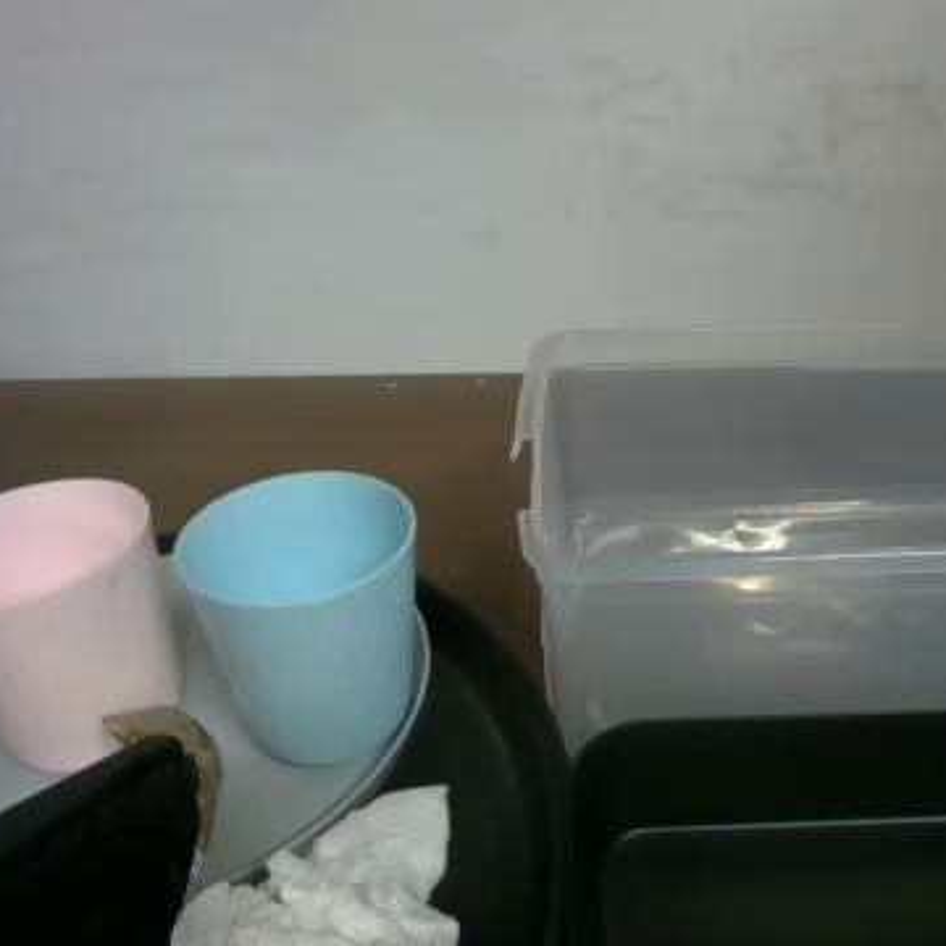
physical length of the light-blue cup seen at 295,550 = 10 centimetres
grip width for the light-blue cup seen at 295,550 = 7 centimetres
camera-to-black tray seen at 768,829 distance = 29 centimetres
farther one between the light-blue cup seen at 295,550 and the white napkin seen at 340,897 = the light-blue cup
Euclidean distance the light-blue cup seen at 295,550 to the black tray seen at 768,829 = 20 centimetres
